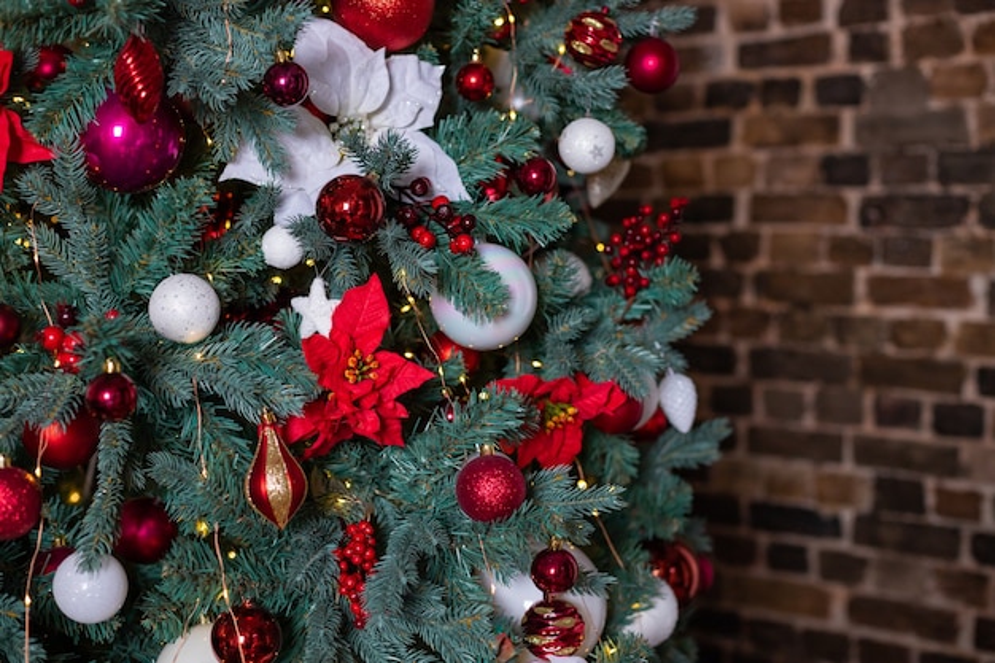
Q: Please report the distance between the lens and the white christmas ball located at [531, 593].
A: about 1.52 metres
Q: Looking at this photo, what's the depth of the glitter white ornament located at [501, 323]?
A: about 1.48 metres
Q: Calculate the distance from the white christmas ball located at [531, 593] to the glitter white ornament located at [501, 323].
A: about 0.29 metres
Q: the depth at pixel [34, 356]?
A: about 1.40 metres
